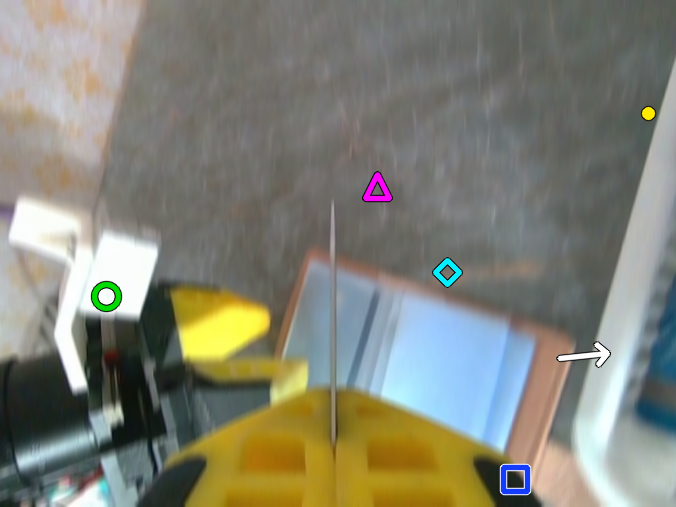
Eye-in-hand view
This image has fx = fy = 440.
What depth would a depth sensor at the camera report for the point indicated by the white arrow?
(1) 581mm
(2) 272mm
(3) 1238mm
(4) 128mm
4

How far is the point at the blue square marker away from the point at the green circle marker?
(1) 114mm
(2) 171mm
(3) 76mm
2

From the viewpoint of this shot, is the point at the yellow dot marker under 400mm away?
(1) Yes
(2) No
1

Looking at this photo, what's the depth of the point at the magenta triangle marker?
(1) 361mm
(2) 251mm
2

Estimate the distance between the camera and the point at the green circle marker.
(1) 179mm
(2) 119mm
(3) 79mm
1

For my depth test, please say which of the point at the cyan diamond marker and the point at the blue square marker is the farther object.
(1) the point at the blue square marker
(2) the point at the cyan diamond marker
2

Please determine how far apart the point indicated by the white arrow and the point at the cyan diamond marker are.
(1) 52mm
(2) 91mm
2

